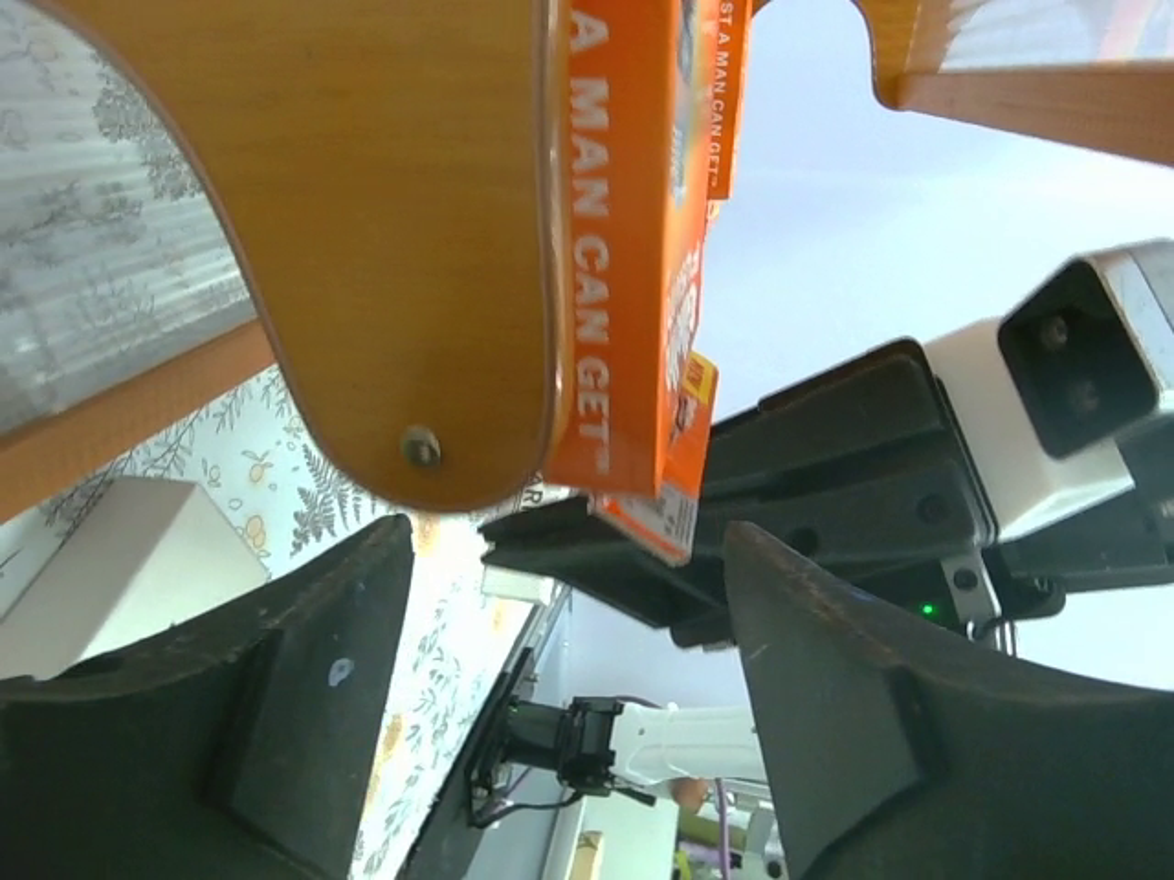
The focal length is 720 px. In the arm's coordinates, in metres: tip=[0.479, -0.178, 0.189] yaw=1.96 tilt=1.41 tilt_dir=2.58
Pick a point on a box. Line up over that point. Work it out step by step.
Box: at (642, 55)
Spot straight below the gripper: (14, 486)
Gap right in the picture ≈ -0.049 m, after correcting for the viewing angle (in raw pixels, the point is right of the landing spot)
Gap up in the picture ≈ 0.077 m
Picture right, in the arm's axes = (cos(yaw), sin(yaw)) = (cos(1.96), sin(1.96)) = (-0.379, 0.925)
Picture up, in the arm's axes = (-sin(yaw), cos(yaw)) = (-0.925, -0.379)
Move = gap right · picture right + gap up · picture up = -0.049 · (-0.379, 0.925) + 0.077 · (-0.925, -0.379) = (-0.053, -0.075) m
New position = tip + move = (0.479, -0.178) + (-0.053, -0.075) = (0.426, -0.253) m
Length of the move = √((-0.053)² + (-0.075)²) = 0.092 m
Lined up before moving (within 0.02 m)? 0.092 ≥ 0.02, so no
